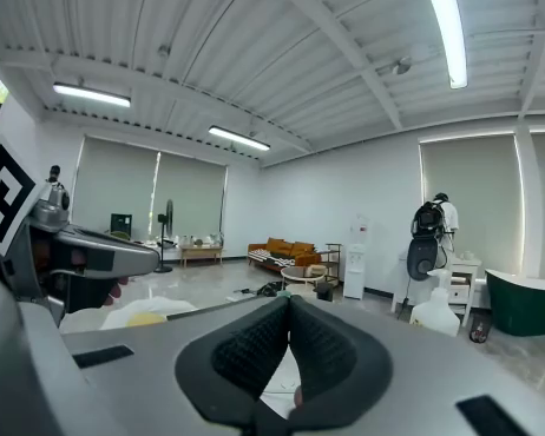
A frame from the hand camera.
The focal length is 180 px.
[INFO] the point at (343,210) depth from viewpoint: 334 cm
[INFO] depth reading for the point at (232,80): 206 cm
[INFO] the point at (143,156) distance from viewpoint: 369 cm
